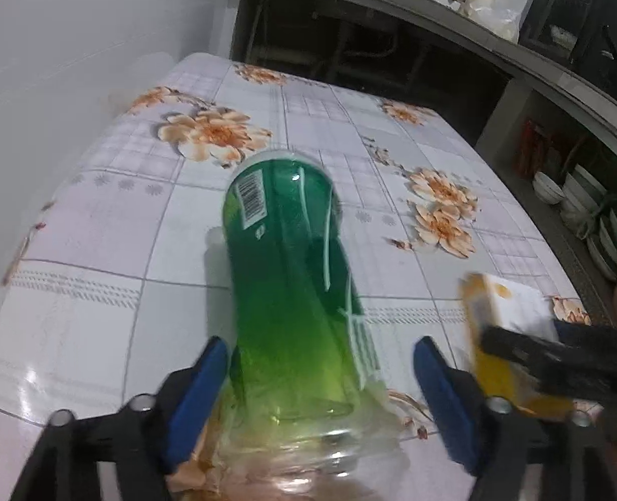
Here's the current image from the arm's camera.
In this picture, how far from the camera is the point at (66, 205)?
A: 17.8 cm
B: 8.3 cm

A

For this image, determine the depth of the point at (440, 61).
A: 64.2 cm
B: 180.7 cm
C: 38.3 cm
D: 107.7 cm

D

In three-dimensional space, how far apart are the point at (440, 61) and the point at (443, 106)?
A: 24.3 cm
B: 50.1 cm

A

